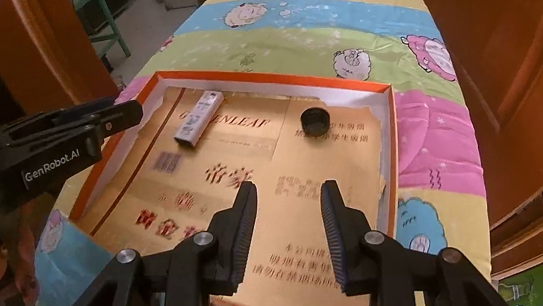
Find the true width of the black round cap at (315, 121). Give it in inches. 1.2 inches
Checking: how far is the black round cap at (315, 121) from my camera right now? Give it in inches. 10.4 inches
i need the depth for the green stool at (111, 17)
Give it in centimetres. 125.7 centimetres
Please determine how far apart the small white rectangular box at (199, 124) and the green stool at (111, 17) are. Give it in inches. 62.0 inches
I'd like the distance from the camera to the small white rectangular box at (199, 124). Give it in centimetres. 27.3 centimetres
